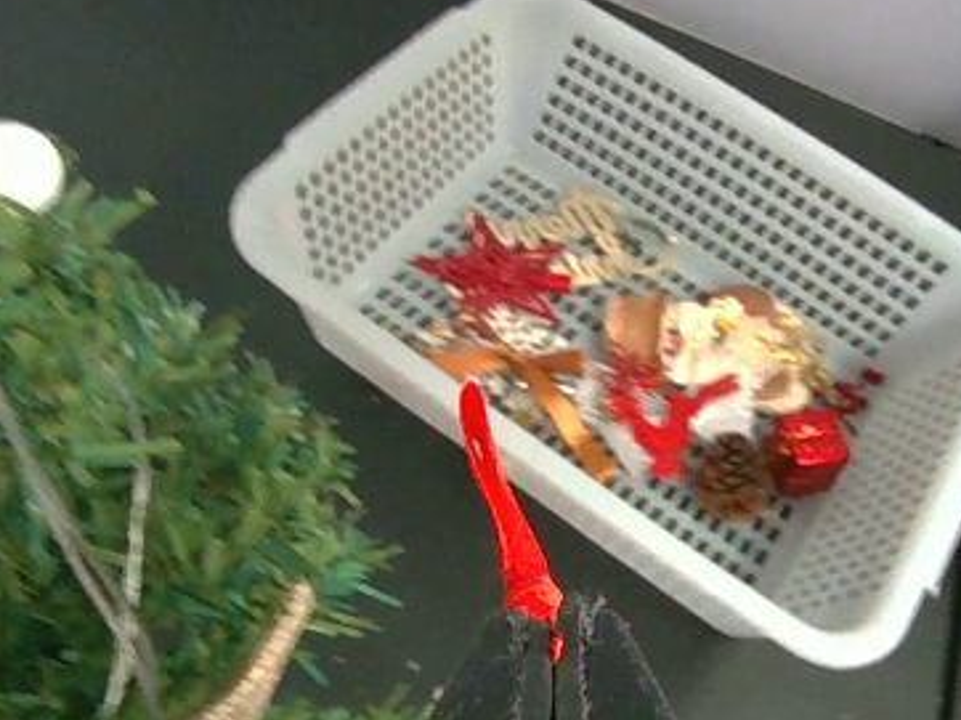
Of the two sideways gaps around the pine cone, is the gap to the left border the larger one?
yes
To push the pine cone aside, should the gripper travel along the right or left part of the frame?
right
